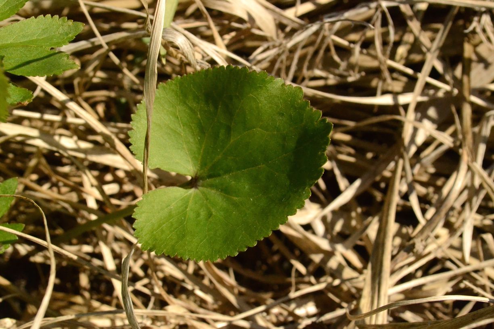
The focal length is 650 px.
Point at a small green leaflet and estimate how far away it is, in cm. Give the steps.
Position in the image: (227, 161)
Edge pixels: (151, 249), (289, 85)
Size in the image = sqrt((289 - 151)^2 + (249 - 85)^2) = 214 px
True size: about 5.1 cm
Distance = focal length * true size / size in the image = 650 * 5.1 / 214 = 15.5 cm
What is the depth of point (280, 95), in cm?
15.1
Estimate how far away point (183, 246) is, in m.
0.153
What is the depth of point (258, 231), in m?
0.152
